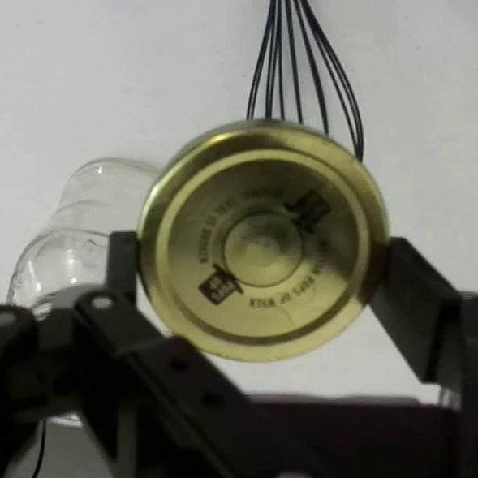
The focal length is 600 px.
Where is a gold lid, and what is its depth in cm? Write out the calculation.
Location: (263, 222)
Edges: (139, 241), (386, 241)
Apparent size = 386 - 139 = 247 px
Physical size: about 6.4 cm
Depth = focal length * physical size / apparent size = 600 * 6.4 / 247 = 15.5 cm
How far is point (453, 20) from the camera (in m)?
0.34
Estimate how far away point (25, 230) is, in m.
0.42
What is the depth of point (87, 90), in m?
0.38
